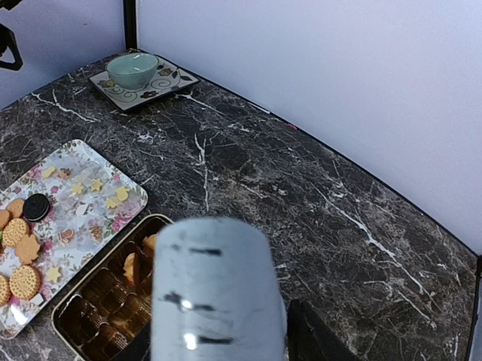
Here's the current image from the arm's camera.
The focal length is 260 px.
Which way — left or right — should the gripper slide to line up with the flowered tray at x=79, y=225?
left
Tell me whether the golden cookie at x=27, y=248 needs to go down or up in the image to reach the gold tin at x=104, y=311.
down
Which horizontal direction does the golden cookie take toward the gold tin at x=104, y=311 in this image, right or left?
right
